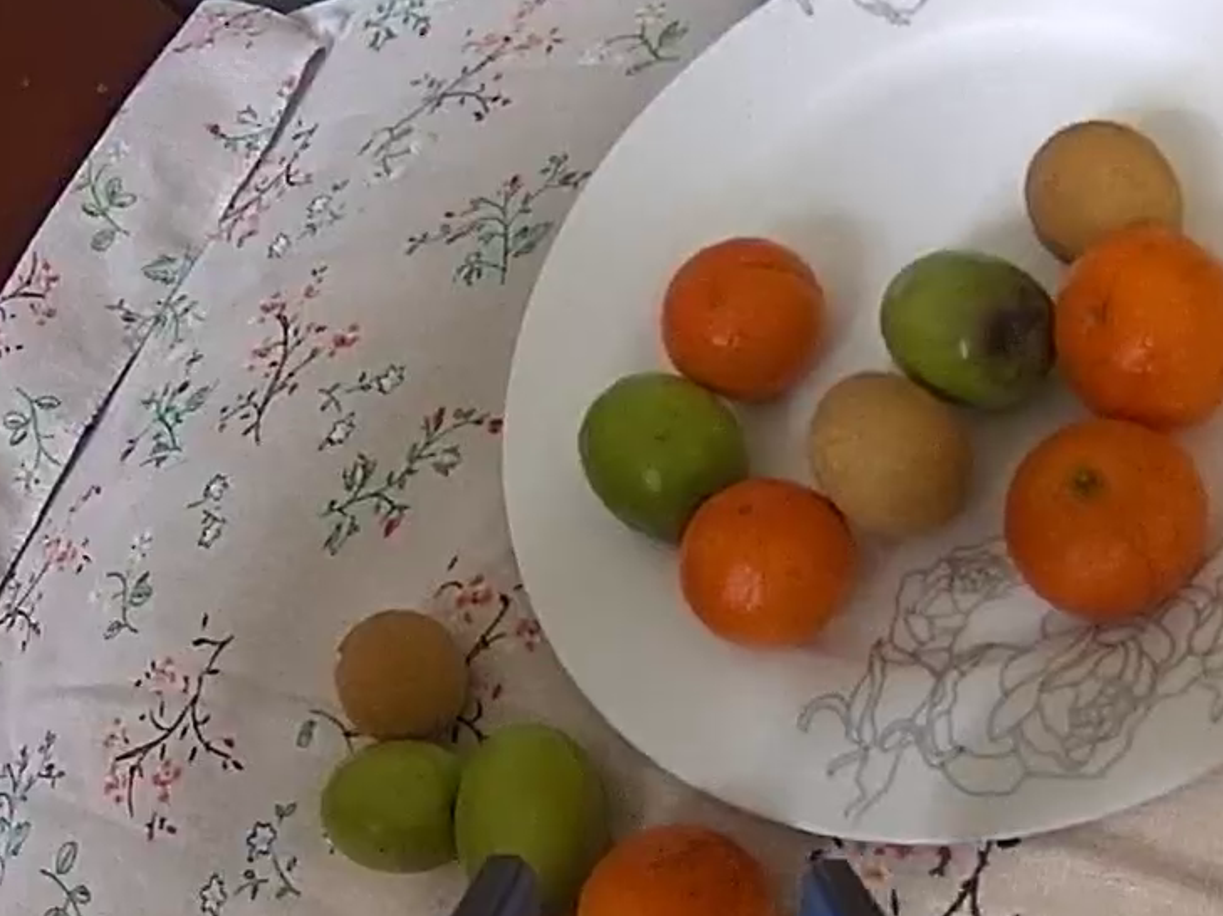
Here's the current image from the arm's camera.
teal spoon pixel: not in this picture
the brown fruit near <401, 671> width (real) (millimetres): 29
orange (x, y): <675, 915>
